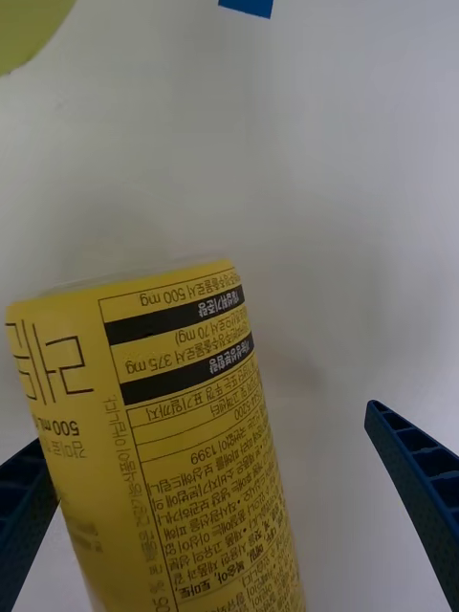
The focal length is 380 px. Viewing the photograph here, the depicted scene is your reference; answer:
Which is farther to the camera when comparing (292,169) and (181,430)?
(292,169)

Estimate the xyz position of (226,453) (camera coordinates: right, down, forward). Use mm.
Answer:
(0, 35, 88)

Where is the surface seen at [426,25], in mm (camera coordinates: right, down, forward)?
(75, -107, 142)

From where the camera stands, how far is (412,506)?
10.4 centimetres

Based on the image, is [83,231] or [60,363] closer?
[60,363]

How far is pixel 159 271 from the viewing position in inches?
5.52

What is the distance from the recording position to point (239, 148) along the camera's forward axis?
0.139 m

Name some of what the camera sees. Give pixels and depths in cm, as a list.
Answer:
- yellow bottle [183,449]: 8.3 cm

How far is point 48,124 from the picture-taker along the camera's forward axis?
0.429 ft

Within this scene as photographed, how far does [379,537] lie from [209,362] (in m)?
0.139

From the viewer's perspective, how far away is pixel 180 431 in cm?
8.3

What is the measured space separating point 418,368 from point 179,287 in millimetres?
122

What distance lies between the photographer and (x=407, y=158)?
147 mm

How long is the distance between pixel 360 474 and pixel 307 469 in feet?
0.079

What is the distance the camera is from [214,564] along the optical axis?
0.088 m

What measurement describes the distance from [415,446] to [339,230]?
81 millimetres

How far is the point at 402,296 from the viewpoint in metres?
0.153
